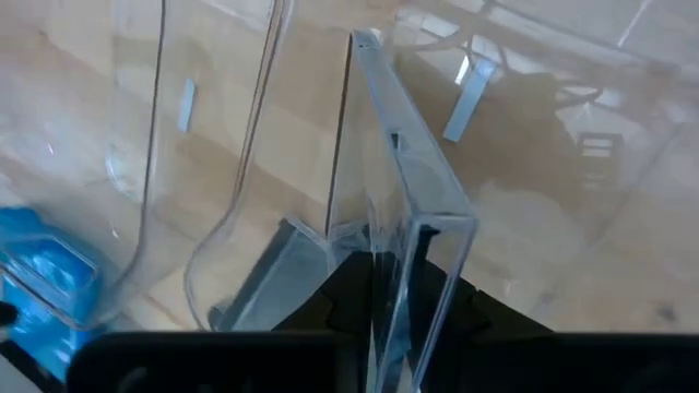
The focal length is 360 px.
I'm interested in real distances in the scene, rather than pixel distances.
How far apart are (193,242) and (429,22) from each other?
0.25 m

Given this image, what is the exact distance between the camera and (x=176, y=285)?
32.9 cm

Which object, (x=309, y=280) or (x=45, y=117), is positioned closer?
(x=309, y=280)

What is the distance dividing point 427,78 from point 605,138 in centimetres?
9.2

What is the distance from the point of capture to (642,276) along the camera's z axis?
0.18 m

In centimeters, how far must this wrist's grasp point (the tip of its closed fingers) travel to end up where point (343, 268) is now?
2.4

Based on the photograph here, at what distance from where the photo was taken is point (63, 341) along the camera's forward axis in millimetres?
384

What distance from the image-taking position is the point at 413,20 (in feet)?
0.63

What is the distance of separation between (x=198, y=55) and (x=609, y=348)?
28.3 cm

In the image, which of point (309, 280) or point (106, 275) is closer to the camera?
point (309, 280)

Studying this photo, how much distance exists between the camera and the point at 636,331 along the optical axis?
18.6 centimetres

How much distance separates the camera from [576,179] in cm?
18.0

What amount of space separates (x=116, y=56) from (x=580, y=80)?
12.98 inches

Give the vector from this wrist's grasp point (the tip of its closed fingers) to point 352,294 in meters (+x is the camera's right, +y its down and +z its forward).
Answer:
(-0.011, 0.001, -0.036)

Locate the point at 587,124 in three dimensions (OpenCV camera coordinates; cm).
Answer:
(11.4, -3.6, 17.2)

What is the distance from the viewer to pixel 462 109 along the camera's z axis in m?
0.19

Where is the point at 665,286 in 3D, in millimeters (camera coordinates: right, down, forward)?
(156, 44, 176)

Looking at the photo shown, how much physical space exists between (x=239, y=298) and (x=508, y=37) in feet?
0.87

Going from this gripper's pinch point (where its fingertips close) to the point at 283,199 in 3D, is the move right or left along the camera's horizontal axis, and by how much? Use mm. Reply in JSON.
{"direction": "left", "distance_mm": 60}

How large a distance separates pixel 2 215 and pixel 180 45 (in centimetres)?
29.9

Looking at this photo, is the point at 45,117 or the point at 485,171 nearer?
the point at 485,171

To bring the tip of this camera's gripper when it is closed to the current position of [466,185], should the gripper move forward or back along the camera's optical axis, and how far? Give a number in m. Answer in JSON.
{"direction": "forward", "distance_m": 0.092}

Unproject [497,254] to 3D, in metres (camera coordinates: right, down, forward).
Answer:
(0.083, 0.033, 0.204)

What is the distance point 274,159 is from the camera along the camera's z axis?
24.9 centimetres

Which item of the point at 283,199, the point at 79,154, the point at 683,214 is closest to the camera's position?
the point at 683,214

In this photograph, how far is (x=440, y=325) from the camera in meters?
0.07

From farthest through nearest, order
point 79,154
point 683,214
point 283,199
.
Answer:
1. point 79,154
2. point 283,199
3. point 683,214
